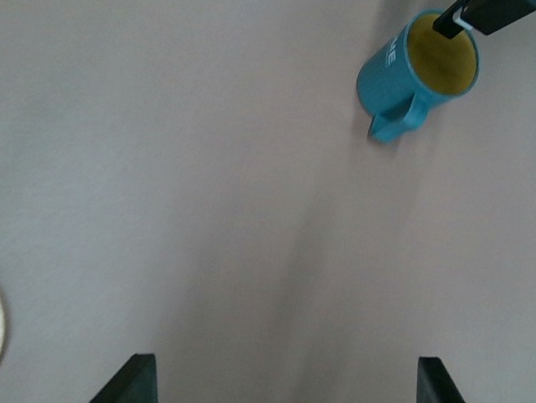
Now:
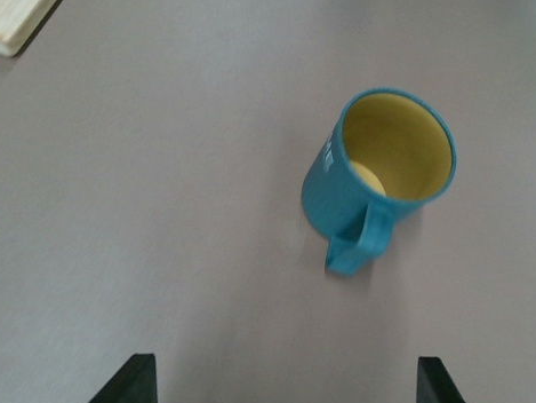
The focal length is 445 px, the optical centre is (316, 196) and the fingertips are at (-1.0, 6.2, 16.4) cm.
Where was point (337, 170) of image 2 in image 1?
[397, 65]
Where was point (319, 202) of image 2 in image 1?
[373, 88]
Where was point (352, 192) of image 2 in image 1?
[405, 83]
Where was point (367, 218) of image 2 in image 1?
[413, 102]
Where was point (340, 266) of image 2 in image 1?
[382, 134]
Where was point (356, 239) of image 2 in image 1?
[401, 117]
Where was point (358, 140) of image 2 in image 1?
[416, 46]
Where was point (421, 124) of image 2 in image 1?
[460, 46]
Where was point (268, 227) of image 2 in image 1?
[331, 99]
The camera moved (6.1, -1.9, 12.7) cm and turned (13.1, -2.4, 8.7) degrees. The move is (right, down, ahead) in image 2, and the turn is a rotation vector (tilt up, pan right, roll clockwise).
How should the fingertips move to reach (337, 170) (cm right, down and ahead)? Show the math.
In image 1: (397, 65)
Lens distortion: small
With the camera's turn undone = (397, 65) rotated by (-13.1, 2.4, -8.7) degrees = (400, 158)
Disparity in x = 400 - 337 = 63 px
Pixels from centre = 400 - 316 = 84 px
Depth = (focal length × move right - pixels from centre × move ahead) / disparity = (445 × 6.1 - 84 × 12.7) / 63 = (2714.5 - 1066.8) / 63 = 1647.7 / 63 = 26.2 cm
Right of the camera = (x - centre x) × depth / focal length = (337 - 316) × 26.2 / 445 = 1.2 cm
Down from the camera = (y - centre y) × depth / focal length = (170 - 196) × 26.2 / 445 = -1.5 cm
From the fingertips = (right, down, depth) - fingertips = (1.2, -1.5, 26.2) - (-1.0, 6.2, 16.4) = (2.2, -7.7, 9.8) cm
If I closed now, would that point be between the fingertips? no
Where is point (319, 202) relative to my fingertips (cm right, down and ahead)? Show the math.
In image 1: (373, 88)
Lens distortion: small
With the camera's turn undone = (373, 88) rotated by (-13.1, 2.4, -8.7) degrees = (381, 183)
Disparity in x = 381 - 319 = 62 px
Pixels from centre = 381 - 316 = 65 px
Depth = (focal length × move right - pixels from centre × move ahead) / disparity = (445 × 6.1 - 65 × 12.7) / 62 = (2714.5 - 825.5) / 62 = 1889 / 62 = 30.5 cm
Right of the camera = (x - centre x) × depth / focal length = (319 - 316) × 30.5 / 445 = 0.2 cm
Down from the camera = (y - centre y) × depth / focal length = (202 - 196) × 30.5 / 445 = 0.4 cm
From the fingertips = (right, down, depth) - fingertips = (0.2, 0.4, 30.5) - (-1.0, 6.2, 16.4) = (1.2, -5.8, 14.1) cm
If I closed now, would that point be between the fingertips? no
